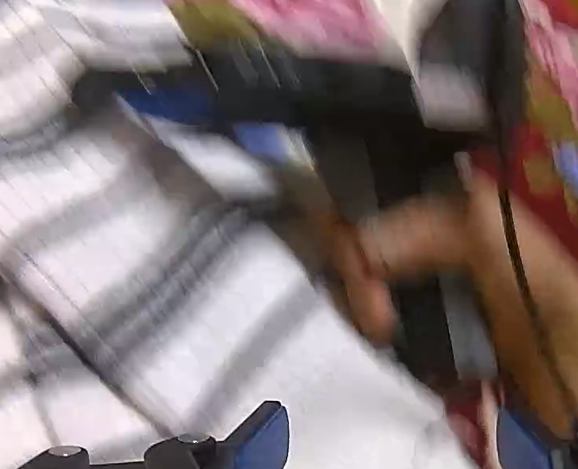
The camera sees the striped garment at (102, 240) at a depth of 21.8 cm.
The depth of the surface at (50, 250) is 20.7 cm.
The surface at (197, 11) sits 40.6 cm from the camera.
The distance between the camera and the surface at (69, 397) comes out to 18.8 cm.
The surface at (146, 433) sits 18.9 cm from the camera.
